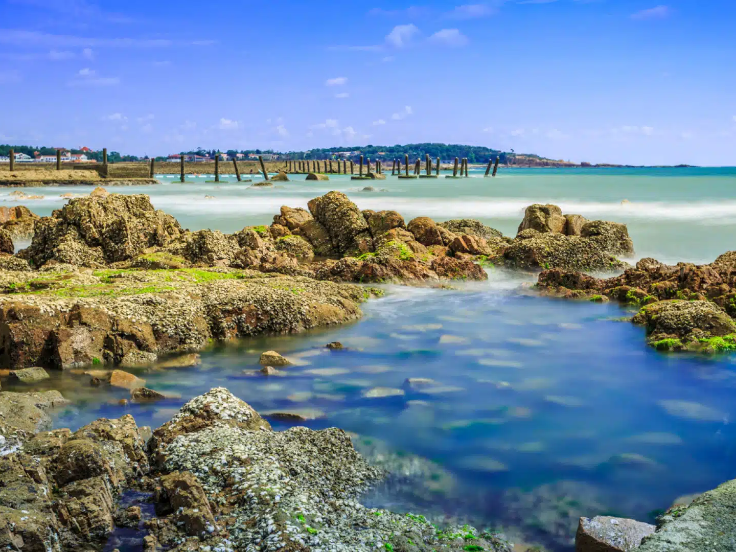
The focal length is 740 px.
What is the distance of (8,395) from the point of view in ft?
21.2

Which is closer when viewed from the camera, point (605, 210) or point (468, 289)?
point (468, 289)

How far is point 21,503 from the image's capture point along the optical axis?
13.6ft

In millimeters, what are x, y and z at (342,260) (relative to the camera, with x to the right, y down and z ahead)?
(-467, -281, 13839)

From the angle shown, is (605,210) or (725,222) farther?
(605,210)

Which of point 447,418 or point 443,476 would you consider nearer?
point 443,476

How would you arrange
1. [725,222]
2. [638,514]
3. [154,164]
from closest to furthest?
[638,514] → [725,222] → [154,164]

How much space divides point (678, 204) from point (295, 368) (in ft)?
113

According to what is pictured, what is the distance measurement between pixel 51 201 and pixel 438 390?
37425 millimetres

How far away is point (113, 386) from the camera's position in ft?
24.4

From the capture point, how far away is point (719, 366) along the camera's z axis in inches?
328

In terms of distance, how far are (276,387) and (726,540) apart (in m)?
4.78

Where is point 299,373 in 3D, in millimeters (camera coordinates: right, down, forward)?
(-732, 1050, 8021)

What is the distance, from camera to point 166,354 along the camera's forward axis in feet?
28.2

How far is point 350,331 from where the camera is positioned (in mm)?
9970

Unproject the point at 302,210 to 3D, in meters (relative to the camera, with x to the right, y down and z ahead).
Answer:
(-1.66, -1.67, 18.86)

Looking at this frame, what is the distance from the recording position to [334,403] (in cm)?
710

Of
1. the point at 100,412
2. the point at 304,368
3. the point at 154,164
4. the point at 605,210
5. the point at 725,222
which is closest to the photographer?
the point at 100,412

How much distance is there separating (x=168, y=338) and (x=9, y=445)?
3.69m

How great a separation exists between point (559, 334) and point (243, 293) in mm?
4342

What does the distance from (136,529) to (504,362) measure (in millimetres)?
5223

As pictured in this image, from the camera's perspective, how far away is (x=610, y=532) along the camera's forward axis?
4222 millimetres

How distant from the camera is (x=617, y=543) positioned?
13.6ft
